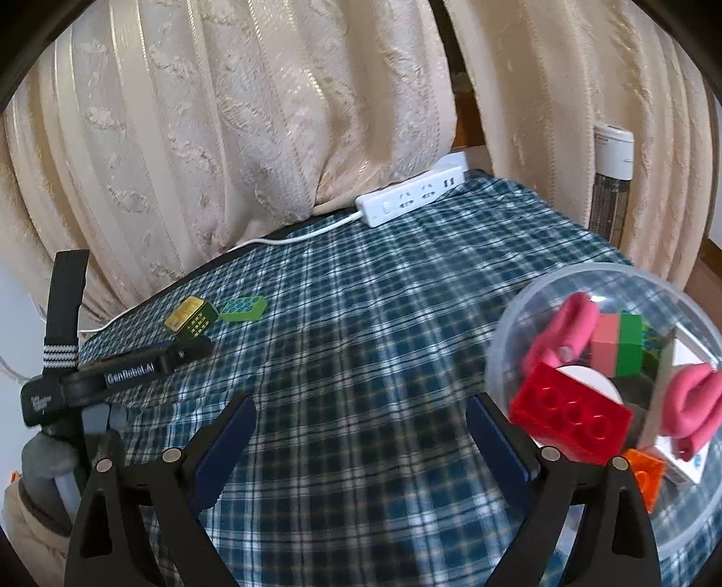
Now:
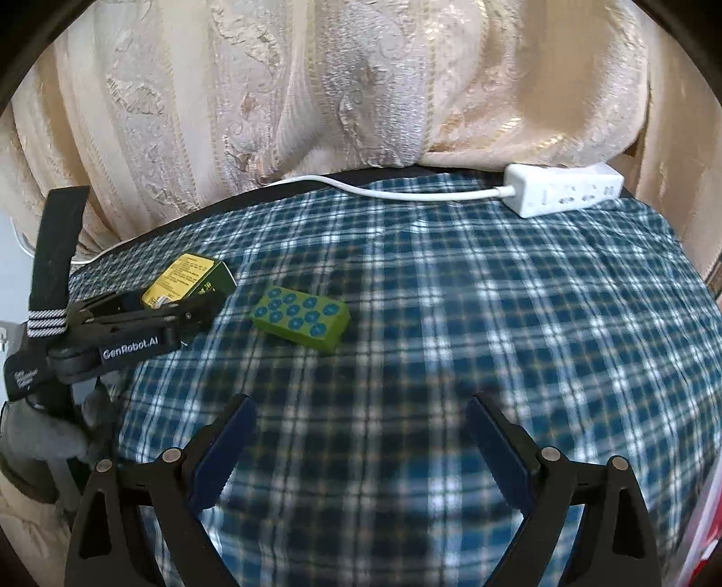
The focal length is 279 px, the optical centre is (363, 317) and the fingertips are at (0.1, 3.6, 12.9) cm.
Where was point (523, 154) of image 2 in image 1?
[365, 187]
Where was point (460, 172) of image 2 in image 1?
[340, 212]
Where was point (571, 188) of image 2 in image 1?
[406, 195]
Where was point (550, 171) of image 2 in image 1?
[387, 190]
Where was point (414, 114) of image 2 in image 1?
[295, 187]
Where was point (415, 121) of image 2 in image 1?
[296, 191]
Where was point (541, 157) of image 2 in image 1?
[374, 184]
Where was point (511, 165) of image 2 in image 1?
[358, 197]
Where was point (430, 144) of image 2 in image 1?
[313, 201]
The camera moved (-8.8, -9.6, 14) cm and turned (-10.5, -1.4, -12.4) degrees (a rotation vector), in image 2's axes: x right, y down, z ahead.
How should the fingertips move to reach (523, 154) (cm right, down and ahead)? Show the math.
In image 1: (365, 187)
Lens distortion: too large to triangulate
Depth: about 18.9 cm
Right of the camera: about 14.5 cm
Down from the camera: about -14.7 cm
Offset = (right, down, depth) - fingertips = (14.5, -14.7, 18.9) - (0.1, 3.6, 12.9) = (14.4, -18.3, 6.0) cm
If I closed now, would that point be between the fingertips? no
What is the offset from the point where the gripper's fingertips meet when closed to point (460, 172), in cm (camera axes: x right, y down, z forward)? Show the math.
In image 1: (340, 212)
Lens distortion: too large to triangulate
Depth: about 26.6 cm
Right of the camera: about 10.9 cm
Down from the camera: about -16.2 cm
Offset = (right, down, depth) - fingertips = (10.9, -16.2, 26.6) - (0.1, 3.6, 12.9) = (10.8, -19.8, 13.7) cm
If I closed now, would that point be between the fingertips? no
